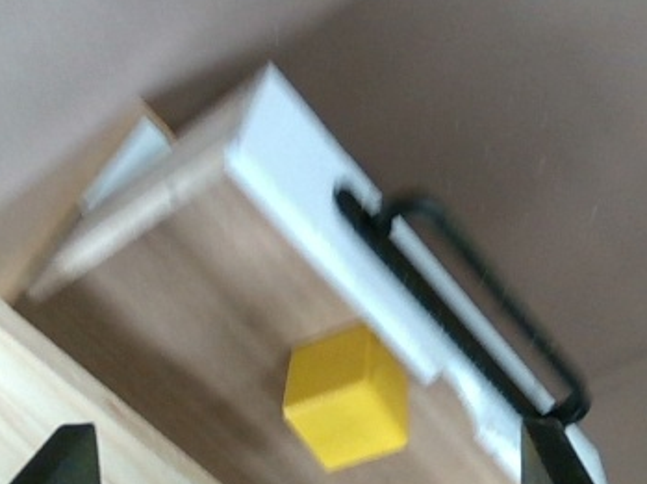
The width of the block is 7.3 cm.
